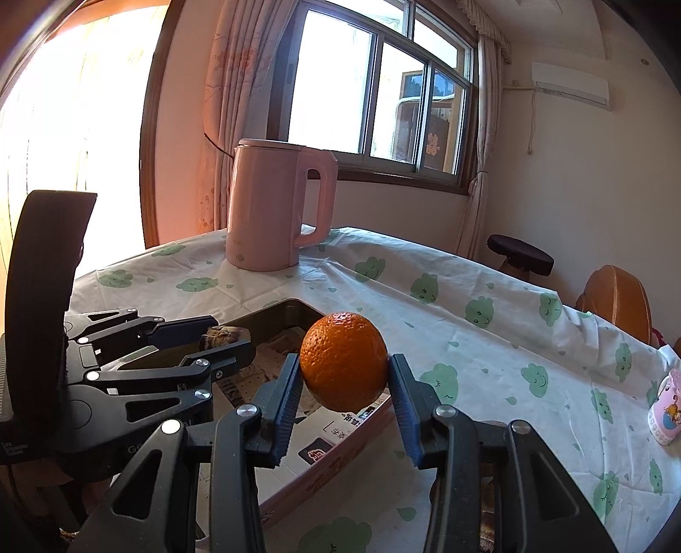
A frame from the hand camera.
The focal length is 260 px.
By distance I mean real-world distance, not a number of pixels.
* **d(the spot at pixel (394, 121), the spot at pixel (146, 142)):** 143.2 cm
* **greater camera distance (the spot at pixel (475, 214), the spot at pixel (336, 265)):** the spot at pixel (475, 214)
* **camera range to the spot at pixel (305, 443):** 17.2 cm
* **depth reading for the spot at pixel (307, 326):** 27.8 cm
